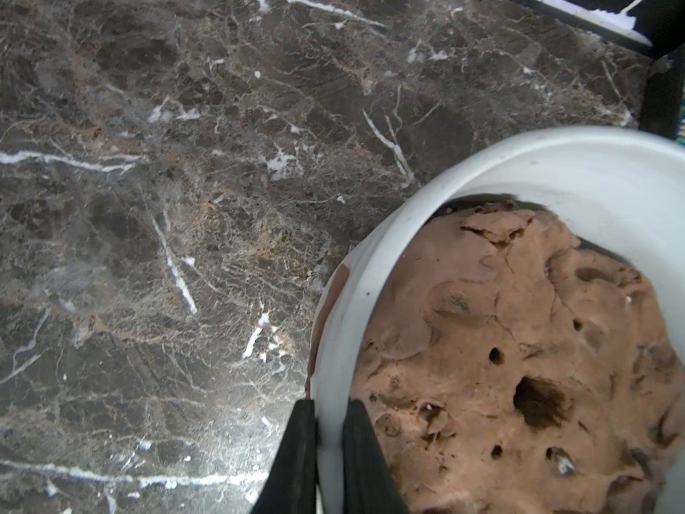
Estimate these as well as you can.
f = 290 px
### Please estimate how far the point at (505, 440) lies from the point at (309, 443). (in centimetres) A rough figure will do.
Close to 9 cm.

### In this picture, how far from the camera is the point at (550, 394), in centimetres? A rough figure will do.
I'd estimate 13 cm.

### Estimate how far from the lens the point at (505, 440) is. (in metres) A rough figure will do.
0.12 m or so.

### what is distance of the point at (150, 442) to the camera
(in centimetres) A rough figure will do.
Approximately 22 cm.

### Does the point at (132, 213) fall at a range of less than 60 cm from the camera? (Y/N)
Y

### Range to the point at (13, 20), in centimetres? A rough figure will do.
It's about 24 cm away.

